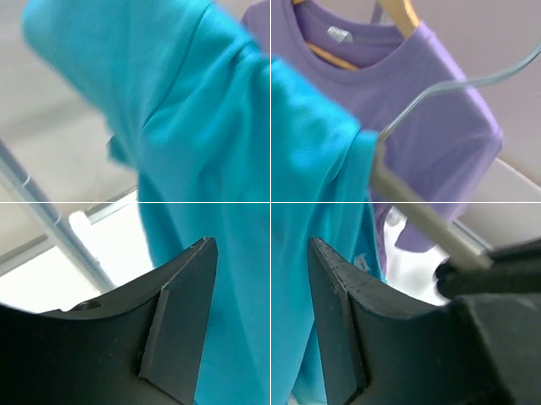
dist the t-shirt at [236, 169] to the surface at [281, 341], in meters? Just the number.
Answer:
0.114
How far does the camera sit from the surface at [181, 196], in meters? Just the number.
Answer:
0.186
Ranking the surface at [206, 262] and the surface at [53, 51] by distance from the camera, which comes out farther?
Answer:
surface at [53, 51]
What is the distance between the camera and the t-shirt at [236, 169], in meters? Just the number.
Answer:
0.171
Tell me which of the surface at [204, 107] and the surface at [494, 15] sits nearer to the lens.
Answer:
surface at [204, 107]
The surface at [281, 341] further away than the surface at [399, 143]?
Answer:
No
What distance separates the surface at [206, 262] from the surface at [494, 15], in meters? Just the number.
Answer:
0.593
